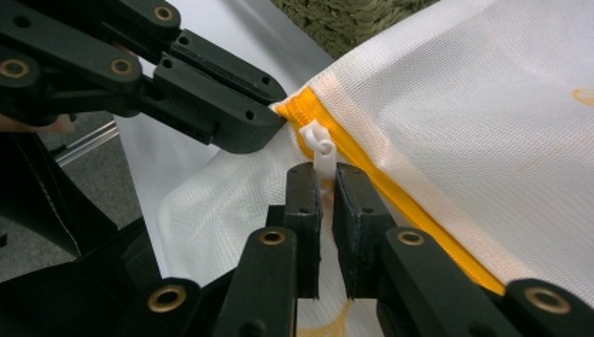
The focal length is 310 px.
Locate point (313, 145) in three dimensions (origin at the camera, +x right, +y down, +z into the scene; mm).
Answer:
(5, -7, 95)

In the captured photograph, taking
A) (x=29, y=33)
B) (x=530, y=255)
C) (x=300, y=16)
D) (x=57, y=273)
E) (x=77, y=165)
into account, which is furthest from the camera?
(x=77, y=165)

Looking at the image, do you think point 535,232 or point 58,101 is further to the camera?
point 535,232

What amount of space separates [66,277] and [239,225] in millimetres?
194

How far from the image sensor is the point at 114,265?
0.274 metres

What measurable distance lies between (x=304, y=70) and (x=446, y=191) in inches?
3.94

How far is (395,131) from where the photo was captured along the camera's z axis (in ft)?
0.364

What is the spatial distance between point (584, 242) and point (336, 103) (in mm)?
90

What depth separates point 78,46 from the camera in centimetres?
7.9

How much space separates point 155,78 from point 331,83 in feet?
0.175

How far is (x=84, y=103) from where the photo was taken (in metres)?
0.084

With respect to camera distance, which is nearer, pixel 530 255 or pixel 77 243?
pixel 530 255

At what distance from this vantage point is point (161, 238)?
0.135 m

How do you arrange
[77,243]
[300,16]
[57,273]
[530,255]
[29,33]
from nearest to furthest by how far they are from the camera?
[29,33] < [530,255] < [300,16] < [57,273] < [77,243]

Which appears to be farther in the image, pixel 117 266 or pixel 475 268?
pixel 117 266

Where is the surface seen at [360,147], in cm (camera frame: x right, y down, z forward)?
(2.2, -0.8, 10.9)

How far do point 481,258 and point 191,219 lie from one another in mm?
112

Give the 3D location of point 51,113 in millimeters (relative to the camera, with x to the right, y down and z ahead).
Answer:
(-67, -15, 84)

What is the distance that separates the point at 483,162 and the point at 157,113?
0.111 meters

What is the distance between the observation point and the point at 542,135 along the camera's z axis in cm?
11.2

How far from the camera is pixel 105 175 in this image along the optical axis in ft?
3.494

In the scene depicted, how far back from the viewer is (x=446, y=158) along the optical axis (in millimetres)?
110

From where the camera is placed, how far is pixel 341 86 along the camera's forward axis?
0.332ft
